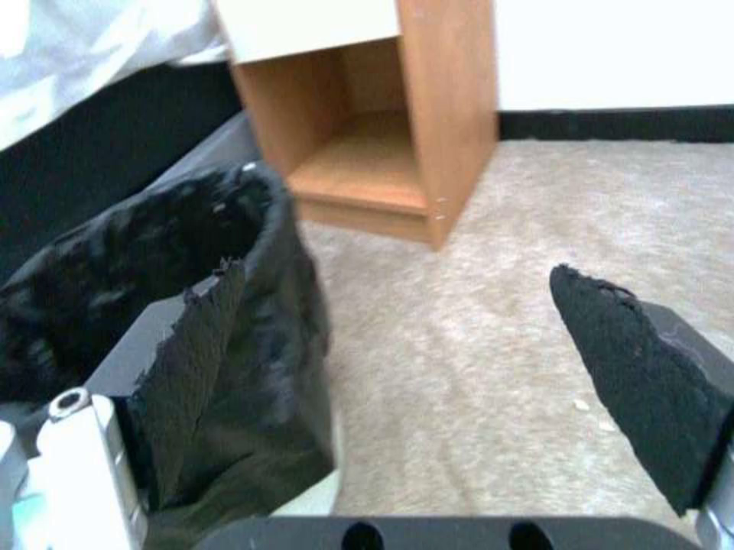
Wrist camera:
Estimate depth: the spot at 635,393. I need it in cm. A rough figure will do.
9 cm, roughly.
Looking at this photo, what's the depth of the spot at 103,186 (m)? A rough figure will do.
Roughly 0.62 m from the viewpoint.
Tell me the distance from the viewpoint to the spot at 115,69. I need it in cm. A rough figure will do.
Close to 55 cm.
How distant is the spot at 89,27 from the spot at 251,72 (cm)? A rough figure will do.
Close to 25 cm.
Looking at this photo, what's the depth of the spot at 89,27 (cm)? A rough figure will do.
50 cm from the camera.
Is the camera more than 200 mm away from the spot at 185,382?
nope
